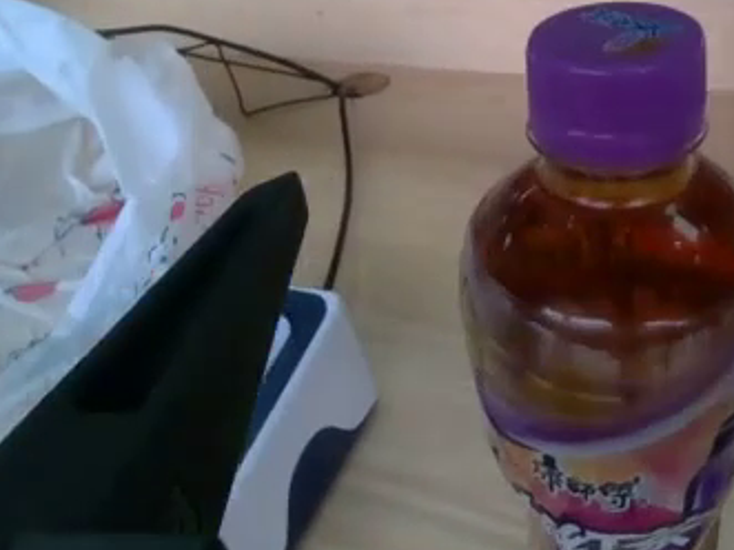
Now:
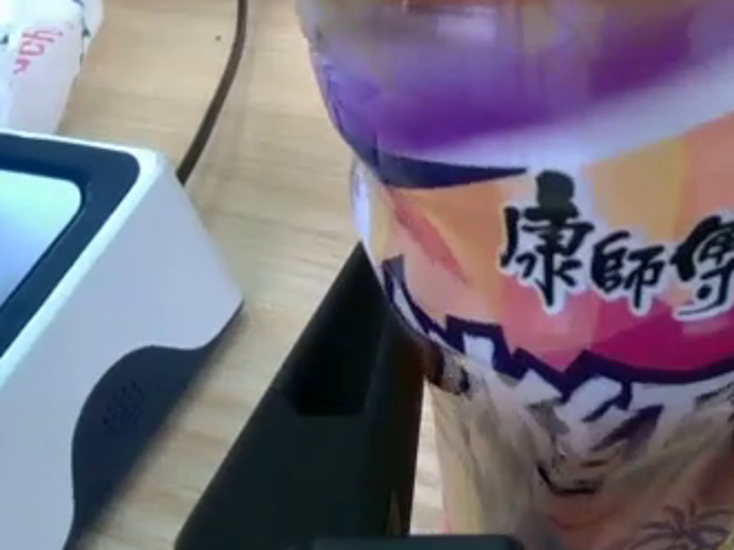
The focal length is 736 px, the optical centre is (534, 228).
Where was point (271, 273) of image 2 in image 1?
[394, 375]
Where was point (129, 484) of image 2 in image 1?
[310, 529]
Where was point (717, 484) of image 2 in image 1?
on the gripper
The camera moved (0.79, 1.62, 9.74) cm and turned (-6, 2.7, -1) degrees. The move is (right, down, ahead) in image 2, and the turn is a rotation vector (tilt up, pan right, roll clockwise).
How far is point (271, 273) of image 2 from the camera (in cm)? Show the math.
Match in image 1: (394, 375)
Lens distortion: small
Corrected for the turn = (394, 375) rotated by (6, -2.7, 1) degrees = (358, 295)
Parallax in x = 358 - 271 = 87 px
Pixels from centre = 358 - 534 = -176 px
Depth = (focal length * move right - pixels from centre * move ahead) / parallax = (736 * 0.79 - (-176) * 9.74) / 87 = (581.44 - (-1714.24)) / 87 = 2295.68 / 87 = 26.4 cm
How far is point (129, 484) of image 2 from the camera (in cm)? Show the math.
Match in image 1: (310, 529)
Lens distortion: small
Corrected for the turn = (310, 529) rotated by (6, -2.7, 1) degrees = (276, 442)
Parallax in x = 276 - 129 = 147 px
Pixels from centre = 276 - 534 = -258 px
Depth = (focal length * move right - pixels from centre * move ahead) / parallax = (736 * 0.79 - (-258) * 9.74) / 147 = (581.44 - (-2512.92)) / 147 = 3094.36 / 147 = 21.1 cm
